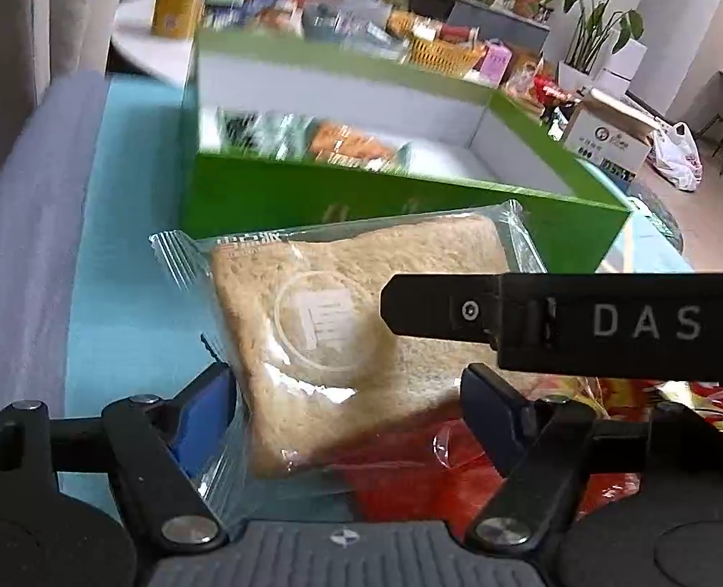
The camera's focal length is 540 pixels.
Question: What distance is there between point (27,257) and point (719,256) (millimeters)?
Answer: 2677 mm

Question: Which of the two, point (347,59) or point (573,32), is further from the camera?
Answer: Point (573,32)

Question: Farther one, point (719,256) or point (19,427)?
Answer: Point (719,256)

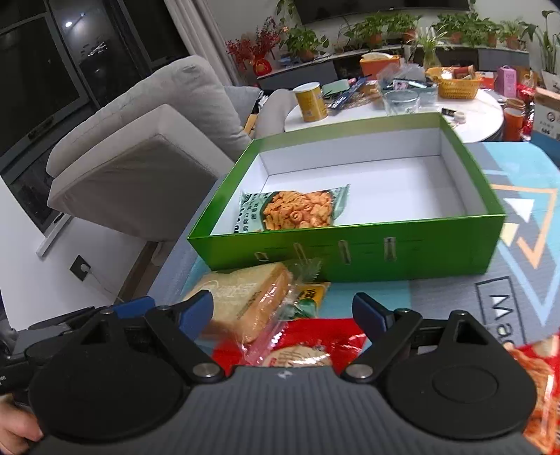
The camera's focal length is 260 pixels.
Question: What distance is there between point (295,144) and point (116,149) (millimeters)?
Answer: 330 mm

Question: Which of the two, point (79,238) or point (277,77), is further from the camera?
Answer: Point (277,77)

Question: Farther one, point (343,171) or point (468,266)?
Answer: Point (343,171)

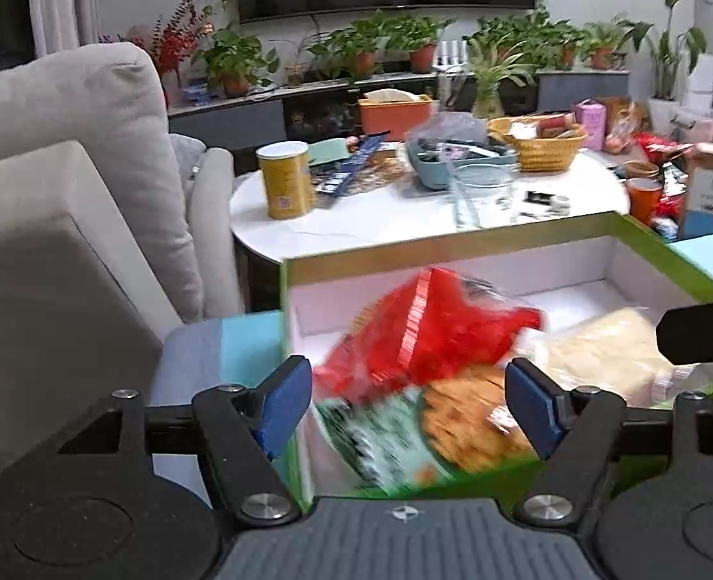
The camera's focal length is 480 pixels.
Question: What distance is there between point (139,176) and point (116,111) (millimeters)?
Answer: 67 mm

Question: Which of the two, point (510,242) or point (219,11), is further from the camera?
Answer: Point (219,11)

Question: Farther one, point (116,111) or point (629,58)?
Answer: Point (629,58)

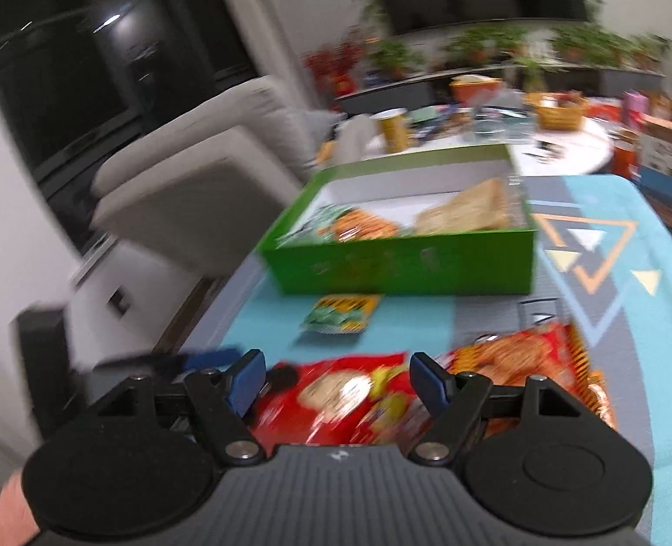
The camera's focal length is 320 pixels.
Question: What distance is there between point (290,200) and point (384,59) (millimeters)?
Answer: 1903 mm

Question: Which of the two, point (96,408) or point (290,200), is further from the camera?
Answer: Point (290,200)

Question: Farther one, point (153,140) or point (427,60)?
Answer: Point (427,60)

